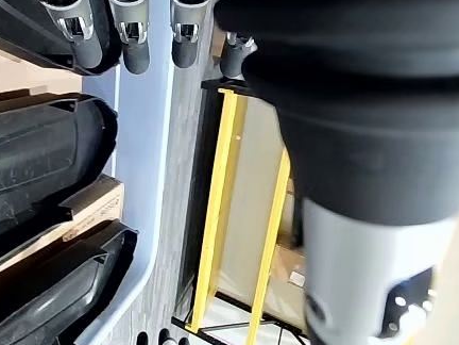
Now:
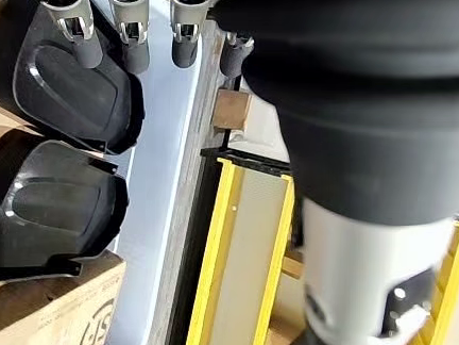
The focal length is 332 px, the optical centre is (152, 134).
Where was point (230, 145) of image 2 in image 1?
[230, 75]
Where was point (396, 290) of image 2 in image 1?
on the gripper
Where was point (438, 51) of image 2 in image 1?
on the gripper
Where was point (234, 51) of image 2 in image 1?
on the gripper
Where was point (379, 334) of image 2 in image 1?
on the gripper
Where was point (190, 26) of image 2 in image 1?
on the gripper
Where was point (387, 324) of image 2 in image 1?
on the gripper
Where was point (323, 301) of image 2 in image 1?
on the gripper
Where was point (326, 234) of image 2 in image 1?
on the gripper
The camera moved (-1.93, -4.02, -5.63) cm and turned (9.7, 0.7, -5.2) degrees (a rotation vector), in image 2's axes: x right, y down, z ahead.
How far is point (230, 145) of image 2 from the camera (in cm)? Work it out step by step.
Same point in image 1: (230, 75)
Lens distortion: small
Corrected for the turn = (230, 75) rotated by (-9.7, -0.7, 5.2) degrees = (227, 139)
Disparity in y = 139 − 145 = -6 px, too small to triangulate
Depth by eye ≈ 135.4 cm
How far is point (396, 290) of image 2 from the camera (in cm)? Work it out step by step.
Same point in image 1: it moves with the camera, so can't triangulate
Depth by eye ≈ 5.8 cm
